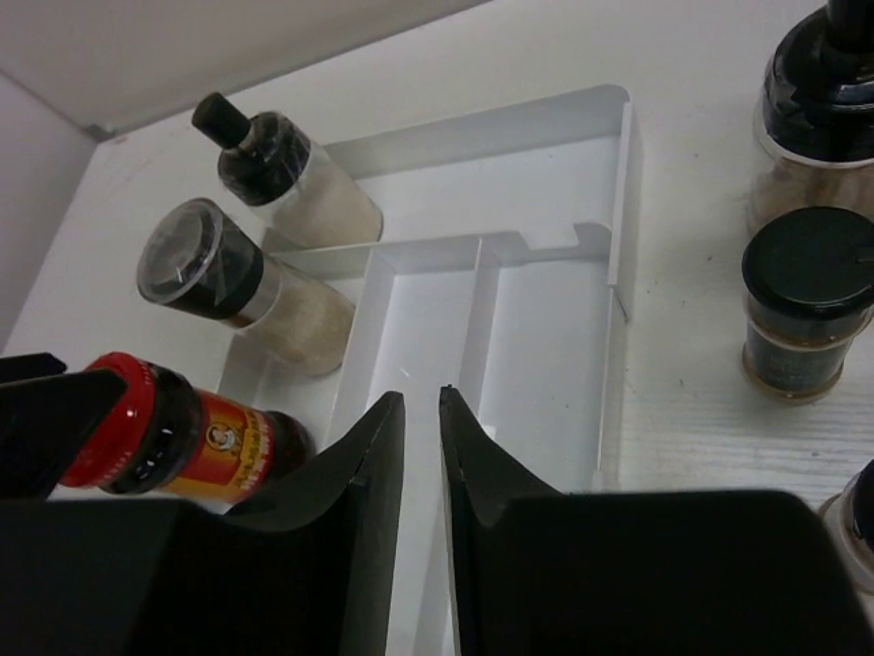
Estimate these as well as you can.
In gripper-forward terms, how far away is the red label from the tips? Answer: 50 millimeters
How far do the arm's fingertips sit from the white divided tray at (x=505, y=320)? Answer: 188 millimeters
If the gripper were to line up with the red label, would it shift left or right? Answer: left
